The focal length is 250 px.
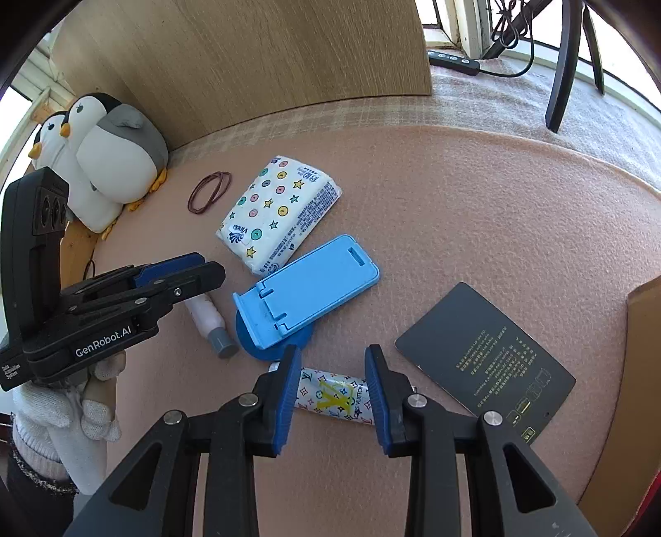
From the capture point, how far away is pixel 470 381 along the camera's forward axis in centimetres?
10.8

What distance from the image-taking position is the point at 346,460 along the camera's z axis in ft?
0.38

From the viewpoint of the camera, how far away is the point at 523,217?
11.8 centimetres

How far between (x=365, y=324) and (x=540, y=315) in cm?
9.9

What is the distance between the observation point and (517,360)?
0.10 metres

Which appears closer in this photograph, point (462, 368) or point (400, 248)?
point (462, 368)

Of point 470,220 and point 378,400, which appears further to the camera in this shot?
point 470,220

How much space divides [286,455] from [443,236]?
15.9 centimetres

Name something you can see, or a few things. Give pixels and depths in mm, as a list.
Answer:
- tissue pack (277,215): 144 mm
- blue phone stand (314,289): 138 mm
- black card (483,355): 109 mm
- patterned lighter (331,395): 120 mm

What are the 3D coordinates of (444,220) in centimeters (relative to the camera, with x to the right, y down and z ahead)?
(6.6, -3.8, 13.6)

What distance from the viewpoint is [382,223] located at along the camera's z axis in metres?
0.15

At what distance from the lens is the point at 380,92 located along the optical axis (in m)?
0.18

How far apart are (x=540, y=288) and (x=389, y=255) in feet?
0.30

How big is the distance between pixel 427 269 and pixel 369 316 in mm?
40

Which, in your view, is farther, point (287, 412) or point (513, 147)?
point (513, 147)

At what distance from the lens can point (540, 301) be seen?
0.10 m

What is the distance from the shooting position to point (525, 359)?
0.10 metres

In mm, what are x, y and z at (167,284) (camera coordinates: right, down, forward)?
(-96, -1, 127)
